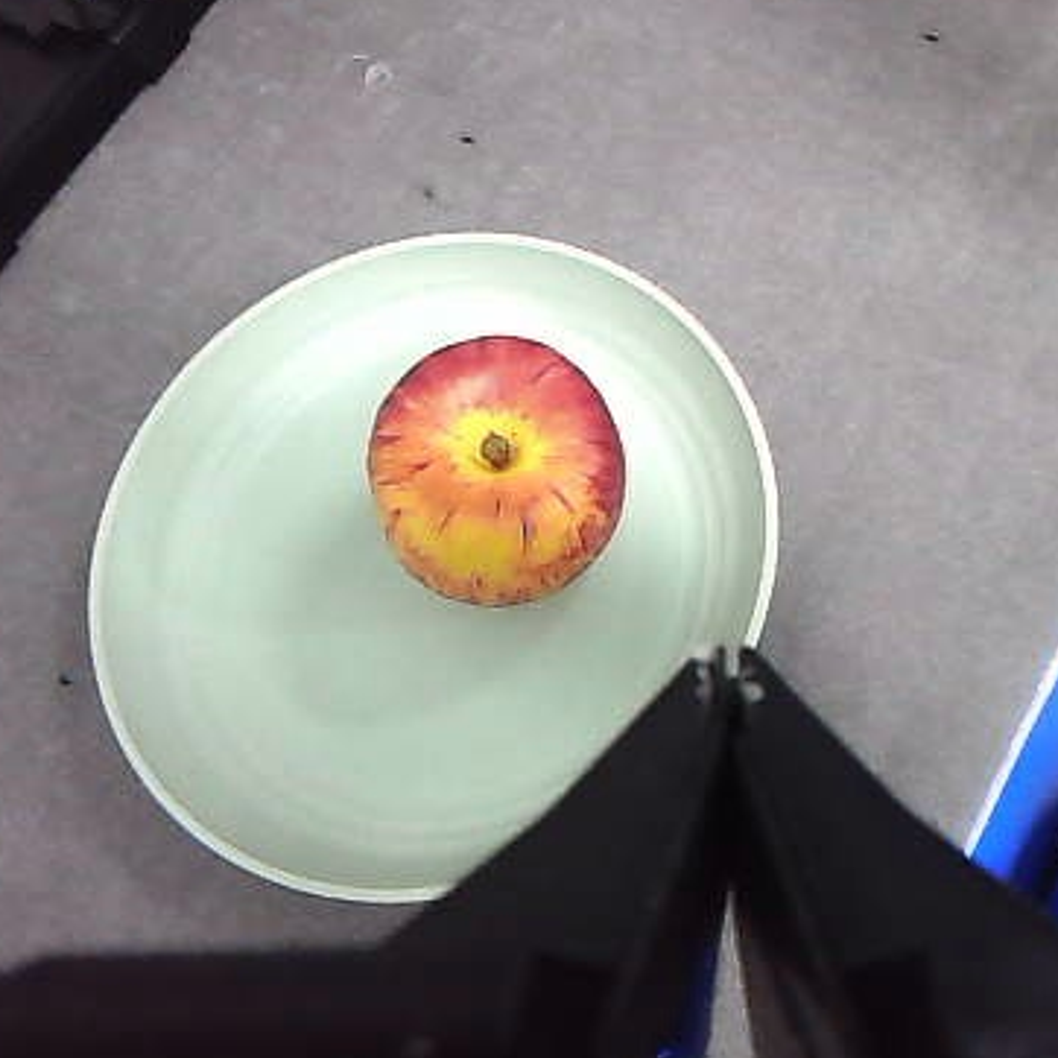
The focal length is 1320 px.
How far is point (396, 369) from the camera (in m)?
0.43
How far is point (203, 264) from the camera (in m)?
0.46
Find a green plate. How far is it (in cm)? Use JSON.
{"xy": [343, 729], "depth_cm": 38.3}
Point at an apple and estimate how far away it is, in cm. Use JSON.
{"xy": [492, 451], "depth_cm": 33.4}
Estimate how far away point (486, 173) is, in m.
0.46
